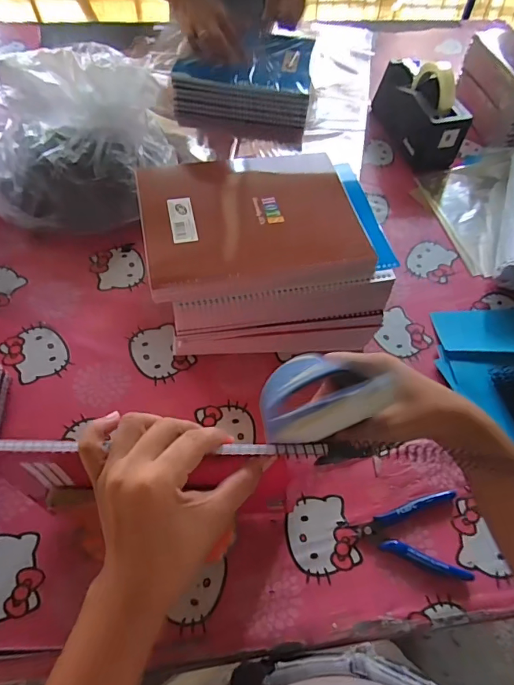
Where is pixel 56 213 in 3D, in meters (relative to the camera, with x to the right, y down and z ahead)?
(-0.290, -0.186, 0.665)

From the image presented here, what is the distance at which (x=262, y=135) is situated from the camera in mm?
907

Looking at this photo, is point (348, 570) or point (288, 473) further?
point (288, 473)

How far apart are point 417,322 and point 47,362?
493 mm

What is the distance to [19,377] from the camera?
557 mm

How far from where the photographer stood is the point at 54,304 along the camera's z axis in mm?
619

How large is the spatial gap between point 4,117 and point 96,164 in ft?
0.676

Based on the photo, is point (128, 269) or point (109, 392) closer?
point (109, 392)

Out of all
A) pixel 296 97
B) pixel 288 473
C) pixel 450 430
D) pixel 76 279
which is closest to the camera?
pixel 450 430

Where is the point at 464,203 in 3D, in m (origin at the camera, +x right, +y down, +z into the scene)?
(0.351, -0.234, 0.777)

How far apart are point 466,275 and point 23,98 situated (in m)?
0.700

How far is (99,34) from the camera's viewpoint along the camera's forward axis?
5.153 ft

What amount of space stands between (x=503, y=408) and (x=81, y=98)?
68.3 cm

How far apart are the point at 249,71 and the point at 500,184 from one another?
499mm

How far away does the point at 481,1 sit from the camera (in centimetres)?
171.3

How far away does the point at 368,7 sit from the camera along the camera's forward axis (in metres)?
1.670

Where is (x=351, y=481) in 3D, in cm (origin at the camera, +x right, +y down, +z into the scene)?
(10.7, 15.8, 50.6)

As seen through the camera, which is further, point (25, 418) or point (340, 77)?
point (340, 77)

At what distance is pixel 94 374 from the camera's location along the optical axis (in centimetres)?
56.5

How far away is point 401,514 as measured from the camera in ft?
1.565

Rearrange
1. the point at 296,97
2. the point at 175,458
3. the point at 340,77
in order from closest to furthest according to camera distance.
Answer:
1. the point at 175,458
2. the point at 296,97
3. the point at 340,77

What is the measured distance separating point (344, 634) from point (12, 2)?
6.742ft

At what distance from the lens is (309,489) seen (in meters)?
0.496
